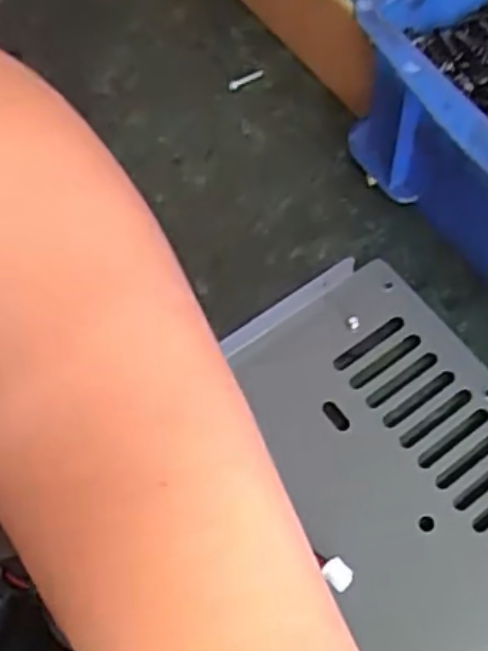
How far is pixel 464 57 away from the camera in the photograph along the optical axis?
1.096ft

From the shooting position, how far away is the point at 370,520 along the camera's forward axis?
29.6 cm

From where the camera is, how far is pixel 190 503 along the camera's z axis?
162 mm

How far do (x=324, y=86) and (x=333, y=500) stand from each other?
0.688 ft

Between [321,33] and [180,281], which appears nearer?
[180,281]

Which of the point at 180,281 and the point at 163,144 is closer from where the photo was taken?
the point at 180,281

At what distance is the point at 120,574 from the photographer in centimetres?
15.8

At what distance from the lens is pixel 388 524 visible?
0.294m

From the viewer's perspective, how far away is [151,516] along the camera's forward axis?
0.528 ft

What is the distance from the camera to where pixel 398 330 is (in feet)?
1.079

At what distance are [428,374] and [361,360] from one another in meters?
0.027

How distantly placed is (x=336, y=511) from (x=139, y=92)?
0.226 m

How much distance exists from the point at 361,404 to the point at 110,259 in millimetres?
154

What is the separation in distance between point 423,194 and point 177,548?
242 mm

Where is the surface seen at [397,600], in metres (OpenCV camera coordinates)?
(0.054, 0.096, 0.284)

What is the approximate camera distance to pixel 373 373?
0.321 meters

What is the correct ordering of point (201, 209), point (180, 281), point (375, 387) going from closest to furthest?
point (180, 281) → point (375, 387) → point (201, 209)

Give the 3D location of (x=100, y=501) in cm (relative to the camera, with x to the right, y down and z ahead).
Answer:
(-2.8, 3.4, 16.4)

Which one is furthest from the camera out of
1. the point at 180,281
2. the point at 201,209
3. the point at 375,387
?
the point at 201,209

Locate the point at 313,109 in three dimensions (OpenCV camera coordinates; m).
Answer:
(0.034, -0.103, 0.396)

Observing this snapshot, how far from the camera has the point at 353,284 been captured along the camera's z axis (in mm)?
336

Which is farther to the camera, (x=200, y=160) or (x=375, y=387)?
(x=200, y=160)
